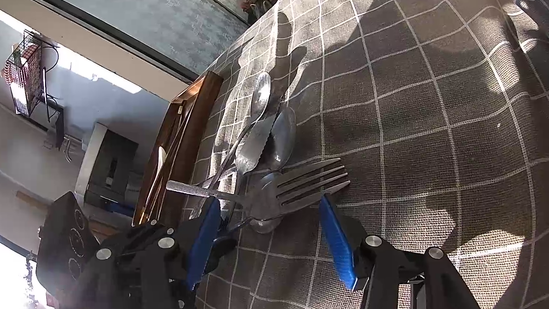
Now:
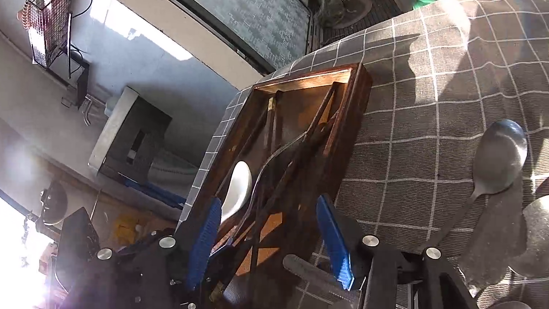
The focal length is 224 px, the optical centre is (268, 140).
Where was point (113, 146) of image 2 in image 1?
[93, 175]
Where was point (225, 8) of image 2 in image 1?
[165, 41]
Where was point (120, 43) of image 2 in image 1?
[85, 87]
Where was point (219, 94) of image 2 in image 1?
hidden
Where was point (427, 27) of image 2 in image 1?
[259, 30]
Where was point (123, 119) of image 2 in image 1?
[97, 151]
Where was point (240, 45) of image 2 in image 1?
[182, 71]
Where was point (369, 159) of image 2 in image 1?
[211, 125]
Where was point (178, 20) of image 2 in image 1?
[126, 61]
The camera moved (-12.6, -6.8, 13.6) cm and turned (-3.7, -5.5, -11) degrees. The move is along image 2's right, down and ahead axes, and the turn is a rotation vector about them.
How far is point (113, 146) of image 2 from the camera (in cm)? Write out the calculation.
Match in image 1: (93, 175)
Lens distortion: too large to triangulate
Depth ~ 71.7 cm
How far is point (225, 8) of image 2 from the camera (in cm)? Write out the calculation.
Match in image 1: (165, 41)
Lens distortion: too large to triangulate
Depth ~ 82.7 cm
